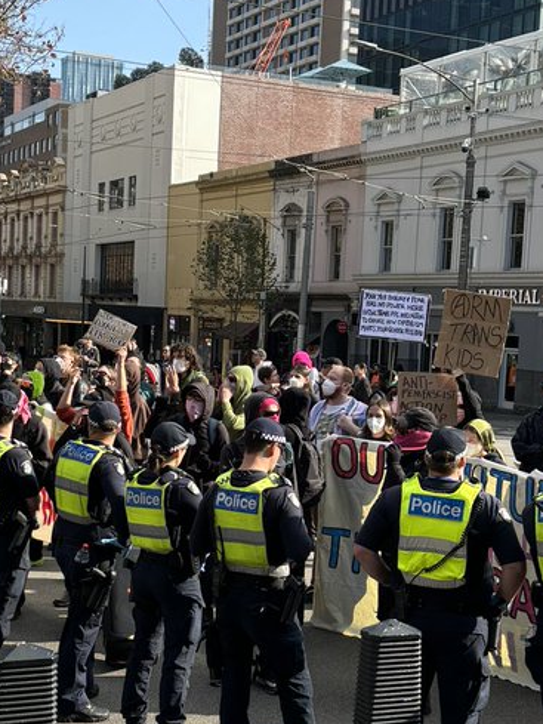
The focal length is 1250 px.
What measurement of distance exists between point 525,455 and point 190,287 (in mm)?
47370

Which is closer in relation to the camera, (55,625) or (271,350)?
(55,625)

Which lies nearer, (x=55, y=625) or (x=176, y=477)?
(x=176, y=477)

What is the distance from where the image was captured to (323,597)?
10163mm

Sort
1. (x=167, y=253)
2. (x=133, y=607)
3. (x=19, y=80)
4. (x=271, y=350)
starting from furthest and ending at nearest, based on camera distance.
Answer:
(x=167, y=253) > (x=271, y=350) > (x=19, y=80) > (x=133, y=607)

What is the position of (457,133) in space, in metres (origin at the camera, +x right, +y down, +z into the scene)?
(6.36, -7.75, 43.11)

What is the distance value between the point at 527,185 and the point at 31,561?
3470 centimetres

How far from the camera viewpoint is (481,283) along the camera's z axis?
135 feet

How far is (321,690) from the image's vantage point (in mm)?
8288

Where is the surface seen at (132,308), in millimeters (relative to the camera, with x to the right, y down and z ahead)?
(-6846, -2585, 61518)

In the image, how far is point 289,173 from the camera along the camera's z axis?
171 feet

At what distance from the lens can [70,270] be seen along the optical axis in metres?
71.1

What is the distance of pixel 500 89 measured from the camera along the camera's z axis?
139 feet

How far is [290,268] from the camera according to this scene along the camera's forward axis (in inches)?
2055

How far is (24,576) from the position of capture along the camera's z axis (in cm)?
766

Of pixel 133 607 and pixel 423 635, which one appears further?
pixel 133 607

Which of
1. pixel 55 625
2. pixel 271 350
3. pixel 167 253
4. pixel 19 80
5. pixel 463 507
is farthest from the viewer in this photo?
pixel 167 253

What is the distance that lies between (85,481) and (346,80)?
59.6 metres

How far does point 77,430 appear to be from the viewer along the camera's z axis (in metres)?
7.89

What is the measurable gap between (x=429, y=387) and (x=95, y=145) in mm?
56839

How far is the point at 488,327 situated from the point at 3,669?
32.7ft

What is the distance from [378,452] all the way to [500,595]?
12.2 ft

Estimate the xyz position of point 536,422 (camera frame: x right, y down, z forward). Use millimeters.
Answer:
(2430, 563, 11472)
